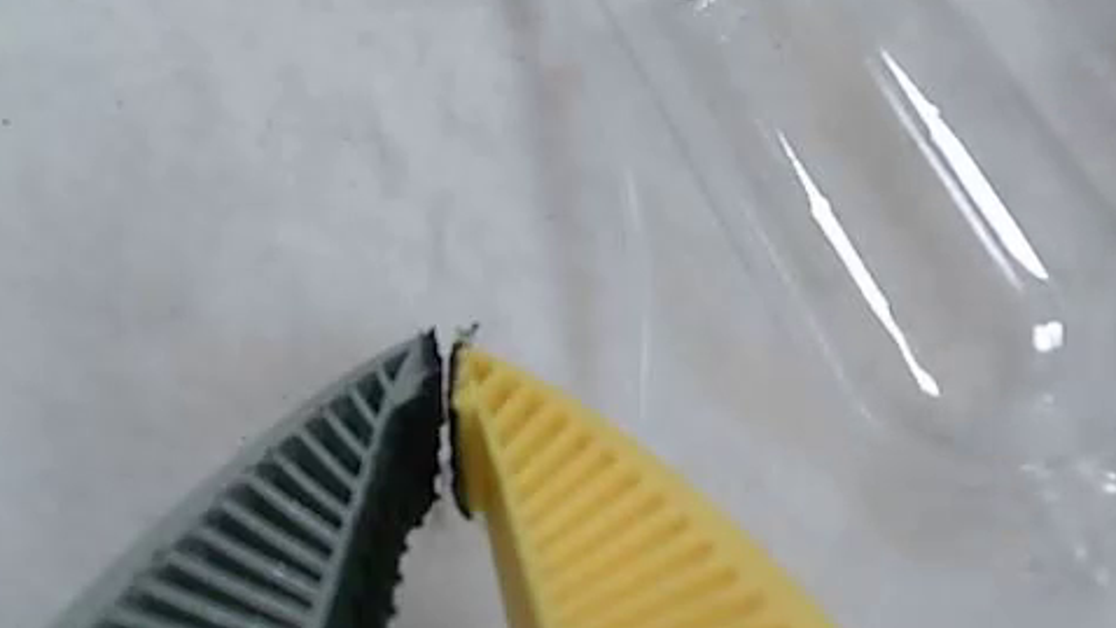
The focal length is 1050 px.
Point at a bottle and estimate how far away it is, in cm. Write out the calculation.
Position in the image: (876, 169)
Edges: (786, 293), (1033, 109)
Apparent span = √((1033 - 786)² + (293 - 109)²) = 308 px
True span ≈ 4.5 cm
Distance = focal length · true span / apparent span = 1050 · 4.5 / 308 = 15.3 cm
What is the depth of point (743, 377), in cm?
15.5
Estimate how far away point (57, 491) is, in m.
0.185
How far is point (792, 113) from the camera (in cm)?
16.6
